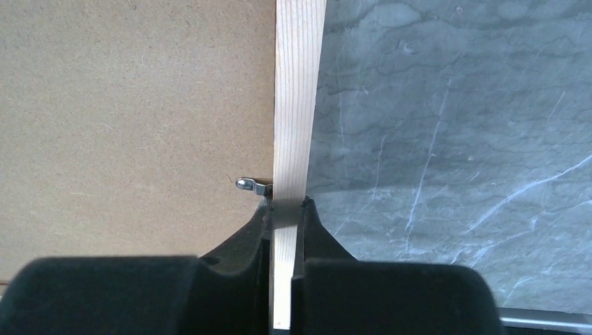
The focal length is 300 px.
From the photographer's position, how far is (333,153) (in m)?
0.144

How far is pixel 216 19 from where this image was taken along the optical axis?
0.110m

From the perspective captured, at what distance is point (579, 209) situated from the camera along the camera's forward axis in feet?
0.520

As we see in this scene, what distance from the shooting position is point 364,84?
0.404ft

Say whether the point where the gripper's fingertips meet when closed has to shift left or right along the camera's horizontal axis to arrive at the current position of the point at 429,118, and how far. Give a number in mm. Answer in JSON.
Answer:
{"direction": "right", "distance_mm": 61}

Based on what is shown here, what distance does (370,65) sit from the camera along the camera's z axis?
118mm

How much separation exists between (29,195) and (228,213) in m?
0.115

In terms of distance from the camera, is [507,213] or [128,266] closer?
[128,266]

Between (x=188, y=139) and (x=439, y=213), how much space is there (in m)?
0.137

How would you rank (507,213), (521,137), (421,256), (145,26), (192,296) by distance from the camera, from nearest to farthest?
(192,296)
(145,26)
(521,137)
(507,213)
(421,256)

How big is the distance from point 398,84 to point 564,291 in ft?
0.665

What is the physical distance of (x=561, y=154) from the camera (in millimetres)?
139

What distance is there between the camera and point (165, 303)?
3.0cm

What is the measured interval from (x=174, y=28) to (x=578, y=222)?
223 millimetres

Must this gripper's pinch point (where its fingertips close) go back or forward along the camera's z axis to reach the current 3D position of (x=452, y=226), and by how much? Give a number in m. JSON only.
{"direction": "forward", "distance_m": 0.022}

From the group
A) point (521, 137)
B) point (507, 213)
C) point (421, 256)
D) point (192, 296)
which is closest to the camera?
point (192, 296)

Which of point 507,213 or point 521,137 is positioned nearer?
point 521,137

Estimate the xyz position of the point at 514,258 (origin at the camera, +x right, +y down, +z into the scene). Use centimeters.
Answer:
(13.3, 5.8, 18.7)

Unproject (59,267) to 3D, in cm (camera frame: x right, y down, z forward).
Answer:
(-2.6, 1.1, 3.3)

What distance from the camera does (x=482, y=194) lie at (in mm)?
156

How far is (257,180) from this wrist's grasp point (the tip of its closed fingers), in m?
0.022

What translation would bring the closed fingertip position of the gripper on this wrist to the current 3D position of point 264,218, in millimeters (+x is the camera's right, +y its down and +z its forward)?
(-8, 1, -38)

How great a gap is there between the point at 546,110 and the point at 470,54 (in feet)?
0.148

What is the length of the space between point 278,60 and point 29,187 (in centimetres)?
16.5

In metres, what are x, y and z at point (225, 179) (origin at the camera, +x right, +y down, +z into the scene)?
(-0.040, 0.007, 0.157)

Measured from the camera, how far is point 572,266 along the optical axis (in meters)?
0.189

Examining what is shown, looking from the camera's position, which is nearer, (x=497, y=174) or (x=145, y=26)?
(x=145, y=26)
